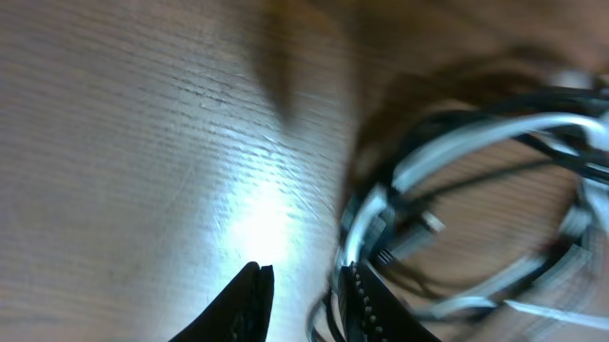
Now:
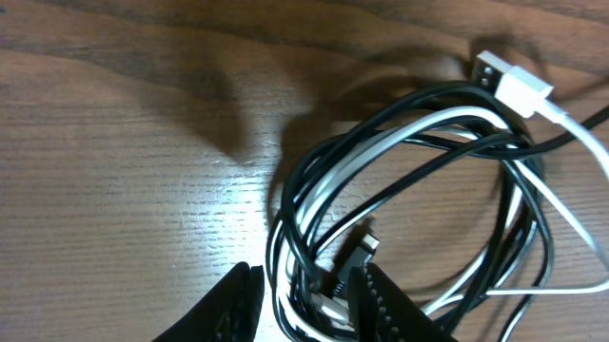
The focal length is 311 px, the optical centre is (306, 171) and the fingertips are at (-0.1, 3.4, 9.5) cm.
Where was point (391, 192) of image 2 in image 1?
[470, 182]
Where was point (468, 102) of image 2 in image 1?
[585, 112]
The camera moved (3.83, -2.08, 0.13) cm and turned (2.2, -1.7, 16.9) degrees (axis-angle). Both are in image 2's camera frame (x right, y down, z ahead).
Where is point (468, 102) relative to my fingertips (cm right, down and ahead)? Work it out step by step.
In image 1: (585, 112)
Lens distortion: small
Corrected for the turn = (585, 112) rotated by (-2.2, 1.7, -16.9) degrees = (570, 42)
Shift in x = 570 - 468 = 102 px
Pixels from centre = 570 - 306 = 264 px
Depth = (focal length · move right - pixels from centre · move ahead) / shift = (311 · 3.83 - 264 · 0.13) / 102 = (1191.13 - 34.32) / 102 = 1156.81 / 102 = 11.3 cm
Right of the camera = (x - centre x) · depth / focal length = (468 - 306) · 11.3 / 311 = 5.9 cm
Down from the camera = (y - centre y) · depth / focal length = (102 - 171) · 11.3 / 311 = -2.5 cm
Offset = (right, down, depth) - fingertips = (5.9, -2.5, 11.3) - (-0.1, 3.4, 9.5) = (6.0, -5.9, 1.8) cm
Is that point where the fingertips would close? no
